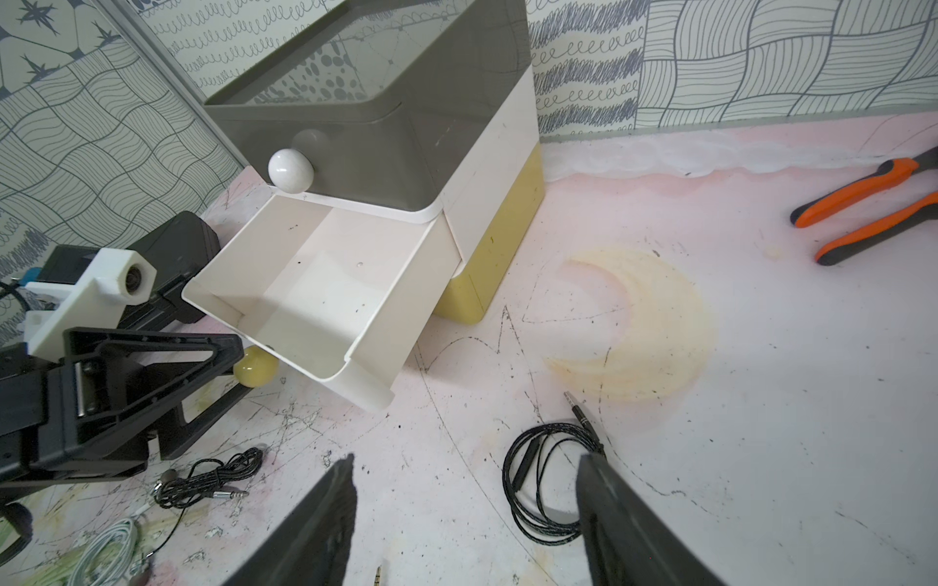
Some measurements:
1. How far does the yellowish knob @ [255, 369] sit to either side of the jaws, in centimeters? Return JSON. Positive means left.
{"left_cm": 15.1}
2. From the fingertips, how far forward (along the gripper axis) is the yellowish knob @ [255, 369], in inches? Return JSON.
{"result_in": 4.8}
